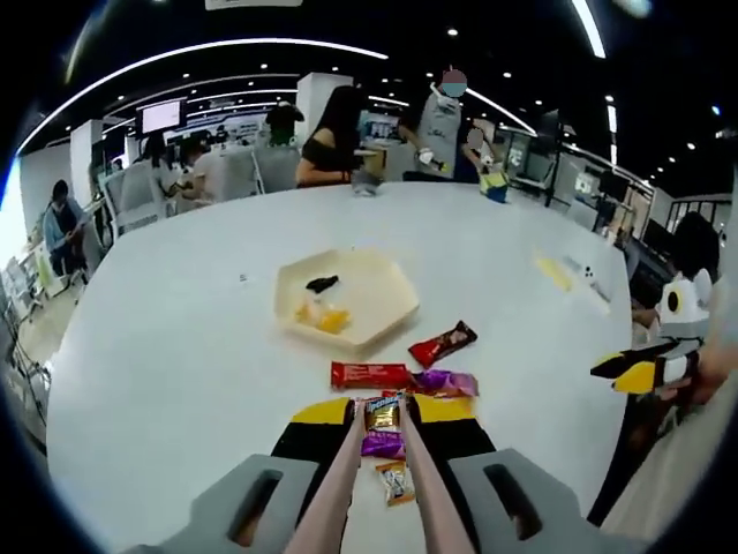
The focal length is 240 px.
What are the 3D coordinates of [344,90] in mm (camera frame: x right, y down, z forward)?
(-151, -914, 885)

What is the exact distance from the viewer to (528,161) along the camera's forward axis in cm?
410.7

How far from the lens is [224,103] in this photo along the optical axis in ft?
11.71

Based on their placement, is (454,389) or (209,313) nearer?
(454,389)

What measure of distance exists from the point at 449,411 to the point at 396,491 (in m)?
0.14

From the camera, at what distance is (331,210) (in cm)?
71.3

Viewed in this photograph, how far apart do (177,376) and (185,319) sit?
0.11 metres

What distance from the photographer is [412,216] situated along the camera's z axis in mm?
726

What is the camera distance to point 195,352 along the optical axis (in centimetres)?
24.7

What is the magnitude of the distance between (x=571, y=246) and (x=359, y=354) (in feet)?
3.21

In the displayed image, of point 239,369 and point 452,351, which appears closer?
point 239,369

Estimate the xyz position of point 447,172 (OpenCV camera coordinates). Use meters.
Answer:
(0.448, -0.693, 1.366)

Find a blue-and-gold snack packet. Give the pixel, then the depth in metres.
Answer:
[385, 409], 0.103 metres

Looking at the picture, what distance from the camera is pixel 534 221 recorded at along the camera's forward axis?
38.05 inches

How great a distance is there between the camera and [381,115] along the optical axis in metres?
4.45

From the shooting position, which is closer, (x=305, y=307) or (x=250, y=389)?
(x=250, y=389)

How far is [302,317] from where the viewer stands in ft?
0.99

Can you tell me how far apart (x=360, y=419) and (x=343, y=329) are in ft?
0.74

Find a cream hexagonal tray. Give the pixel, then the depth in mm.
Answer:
[367,326], 324 mm
